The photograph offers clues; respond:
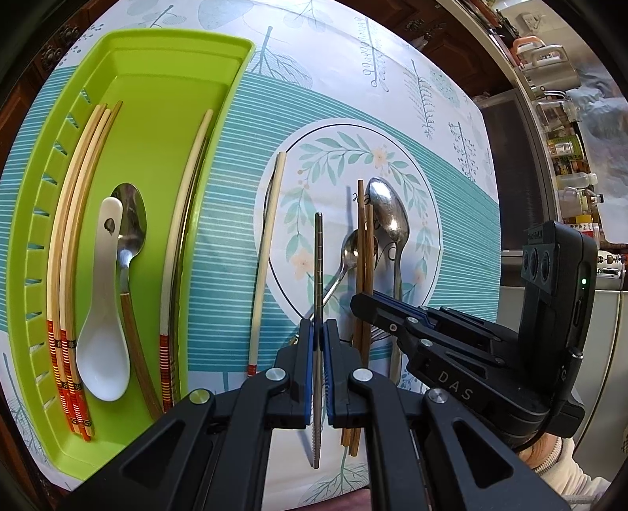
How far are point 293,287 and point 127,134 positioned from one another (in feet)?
0.53

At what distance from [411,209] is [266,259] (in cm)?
15.2

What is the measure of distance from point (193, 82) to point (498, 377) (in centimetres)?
26.3

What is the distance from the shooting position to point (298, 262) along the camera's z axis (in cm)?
16.9

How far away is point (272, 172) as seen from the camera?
16.3cm

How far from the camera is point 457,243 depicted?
26.6 centimetres

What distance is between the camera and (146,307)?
11.9 centimetres

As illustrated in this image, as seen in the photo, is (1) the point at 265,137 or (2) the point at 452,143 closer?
(1) the point at 265,137

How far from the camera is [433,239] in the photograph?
241mm

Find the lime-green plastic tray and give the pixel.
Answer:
[164,65]

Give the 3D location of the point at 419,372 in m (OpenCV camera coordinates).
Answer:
(0.053, 0.058, 0.104)

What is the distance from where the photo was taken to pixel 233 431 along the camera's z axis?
51 millimetres

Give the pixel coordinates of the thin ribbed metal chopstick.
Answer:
[319, 271]

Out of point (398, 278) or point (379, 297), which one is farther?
point (398, 278)

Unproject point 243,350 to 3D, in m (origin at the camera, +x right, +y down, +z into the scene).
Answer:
(-0.047, 0.063, 0.149)

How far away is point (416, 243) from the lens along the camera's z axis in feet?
0.74

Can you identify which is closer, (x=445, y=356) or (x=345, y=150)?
(x=445, y=356)

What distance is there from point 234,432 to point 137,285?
0.11 metres

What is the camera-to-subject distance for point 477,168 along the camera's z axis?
1.037ft
